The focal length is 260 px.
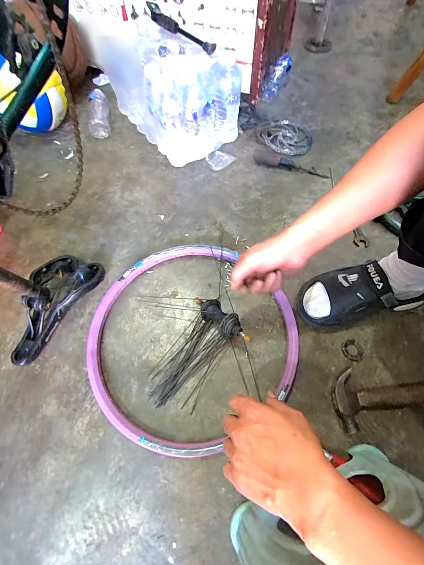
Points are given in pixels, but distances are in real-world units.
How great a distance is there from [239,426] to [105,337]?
36.6 cm

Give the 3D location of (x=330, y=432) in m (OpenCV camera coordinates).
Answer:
(0.212, 0.269, 0.474)

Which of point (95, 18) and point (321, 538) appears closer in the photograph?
point (321, 538)

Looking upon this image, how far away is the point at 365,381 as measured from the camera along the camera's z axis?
502mm

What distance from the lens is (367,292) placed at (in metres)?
0.486

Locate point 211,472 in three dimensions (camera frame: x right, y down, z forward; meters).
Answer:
(0.000, 0.320, 0.446)

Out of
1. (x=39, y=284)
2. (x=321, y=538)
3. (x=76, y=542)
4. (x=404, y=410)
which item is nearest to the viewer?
(x=321, y=538)

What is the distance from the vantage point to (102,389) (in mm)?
493

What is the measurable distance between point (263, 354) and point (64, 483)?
0.412 m

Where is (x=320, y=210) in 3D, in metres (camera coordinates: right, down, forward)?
(0.155, -0.103, 0.378)

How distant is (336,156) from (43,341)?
0.893 m

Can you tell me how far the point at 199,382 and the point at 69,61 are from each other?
40.70 inches

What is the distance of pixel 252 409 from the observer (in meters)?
0.296

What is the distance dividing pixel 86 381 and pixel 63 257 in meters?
0.287

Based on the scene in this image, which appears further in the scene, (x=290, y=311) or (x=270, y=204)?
(x=270, y=204)

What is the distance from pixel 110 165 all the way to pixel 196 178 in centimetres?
25.7

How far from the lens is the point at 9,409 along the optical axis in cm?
49.6

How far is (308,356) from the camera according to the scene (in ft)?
1.710

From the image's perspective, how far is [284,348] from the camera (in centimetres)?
53.4

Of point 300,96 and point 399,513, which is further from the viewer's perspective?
point 300,96

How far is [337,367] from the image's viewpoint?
512 mm

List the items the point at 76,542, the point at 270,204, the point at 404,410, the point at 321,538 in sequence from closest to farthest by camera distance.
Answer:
the point at 321,538, the point at 76,542, the point at 404,410, the point at 270,204

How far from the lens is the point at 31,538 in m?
0.416
